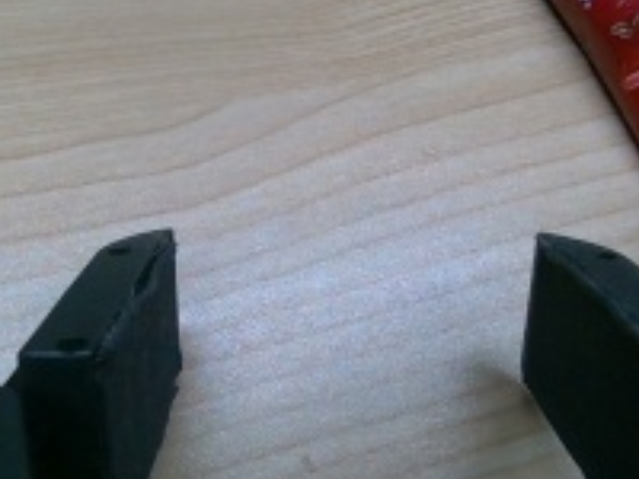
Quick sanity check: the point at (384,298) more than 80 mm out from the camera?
Yes.

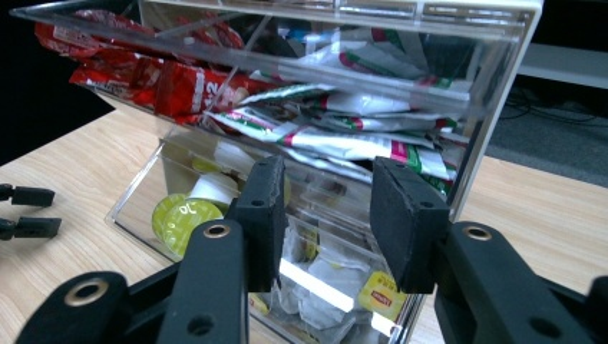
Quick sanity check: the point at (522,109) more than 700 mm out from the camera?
Yes.

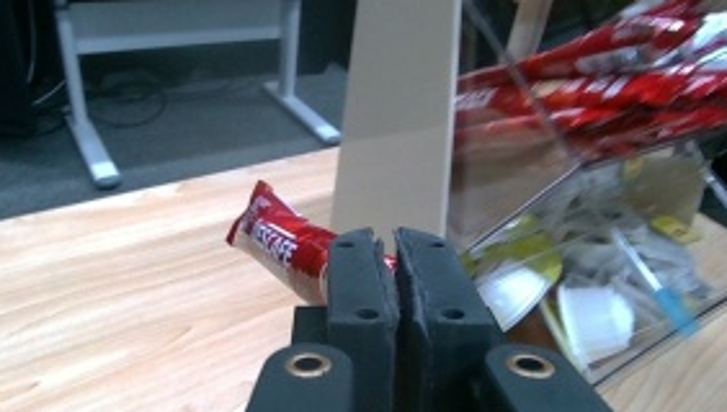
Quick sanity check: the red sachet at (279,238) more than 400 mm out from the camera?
No.

